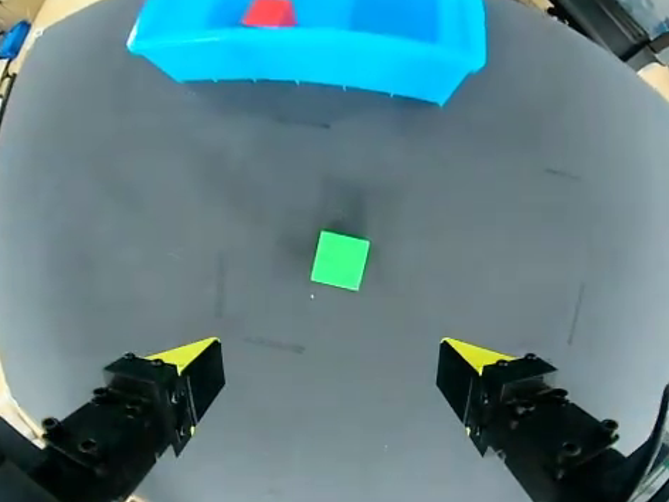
Checking pixel x=421, y=350 against pixel x=458, y=356, the farther from the camera turns out to be pixel x=421, y=350.
Seen from the camera, pixel x=355, y=376 lies at a depth of 20.3 cm.
The scene depth at pixel x=523, y=98 is 18.1 cm.
